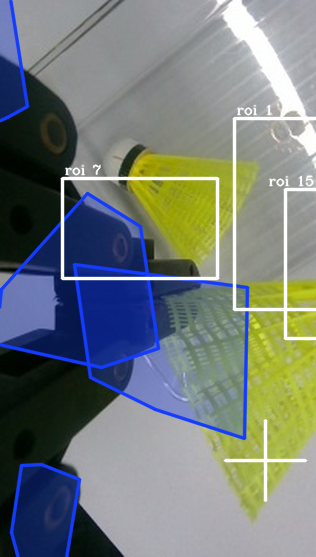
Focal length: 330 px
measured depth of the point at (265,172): 20.4 cm
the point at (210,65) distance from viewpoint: 19.4 cm
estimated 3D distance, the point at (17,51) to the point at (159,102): 9.4 cm
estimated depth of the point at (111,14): 19.2 cm
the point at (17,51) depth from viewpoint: 19.9 cm
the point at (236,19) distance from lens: 18.8 cm
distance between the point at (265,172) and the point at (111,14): 13.1 cm
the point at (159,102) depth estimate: 20.0 cm
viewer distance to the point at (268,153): 20.1 cm
